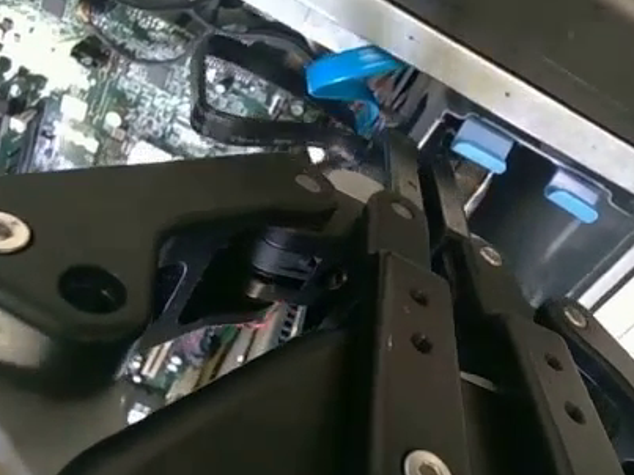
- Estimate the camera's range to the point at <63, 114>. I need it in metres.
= 0.364
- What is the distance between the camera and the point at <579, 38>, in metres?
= 0.140
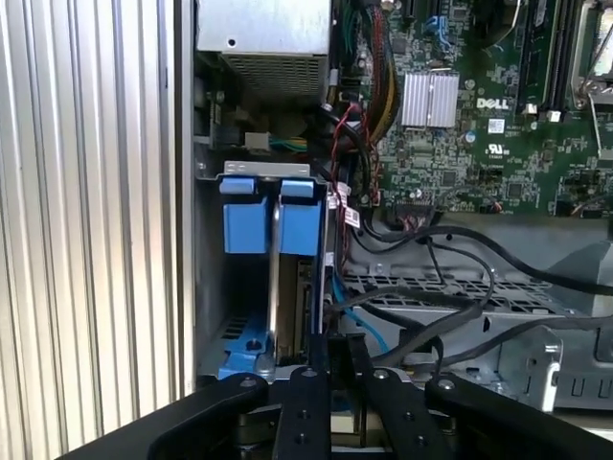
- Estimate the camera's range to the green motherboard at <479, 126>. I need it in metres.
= 0.319
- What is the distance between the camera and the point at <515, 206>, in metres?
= 0.331
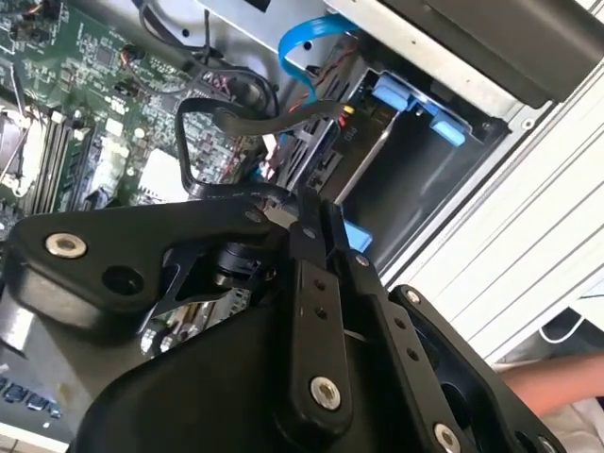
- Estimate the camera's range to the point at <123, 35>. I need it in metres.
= 0.297
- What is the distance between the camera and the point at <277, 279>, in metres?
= 0.103
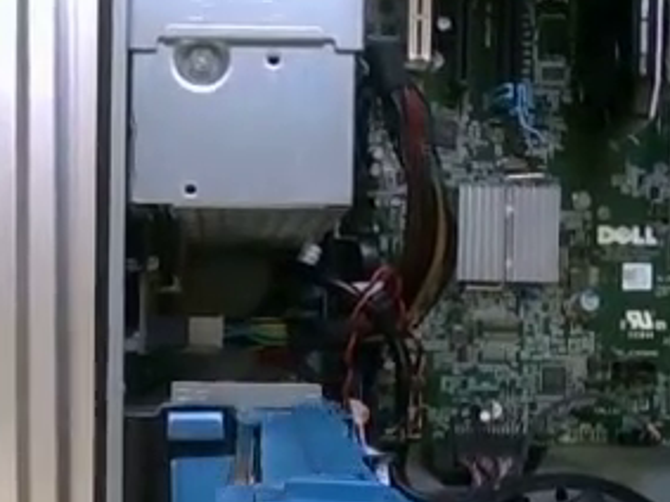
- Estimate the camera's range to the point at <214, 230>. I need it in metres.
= 0.324
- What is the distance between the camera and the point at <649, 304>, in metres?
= 0.432
